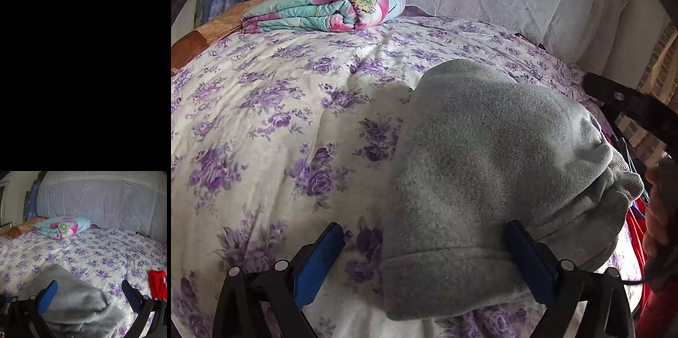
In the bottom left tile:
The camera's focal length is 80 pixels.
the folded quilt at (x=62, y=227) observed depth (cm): 49.9
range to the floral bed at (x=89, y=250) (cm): 45.9
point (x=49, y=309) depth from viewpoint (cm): 11.6
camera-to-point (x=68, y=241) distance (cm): 52.1
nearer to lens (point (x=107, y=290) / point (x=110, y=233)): point (x=107, y=290)
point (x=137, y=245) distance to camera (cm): 51.3
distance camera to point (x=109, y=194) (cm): 57.1
